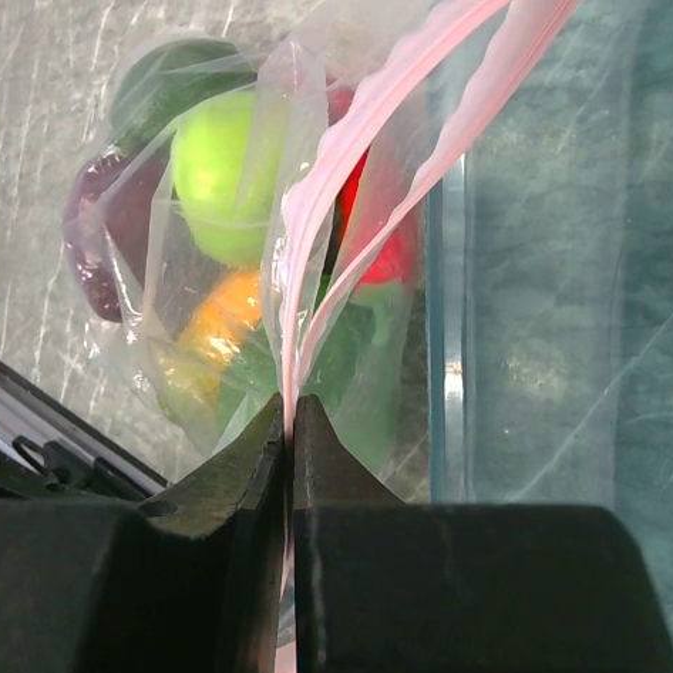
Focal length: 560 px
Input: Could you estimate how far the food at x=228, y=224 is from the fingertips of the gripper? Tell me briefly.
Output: The gap from the gripper tips to the food at x=228, y=224 is around 11.2 cm.
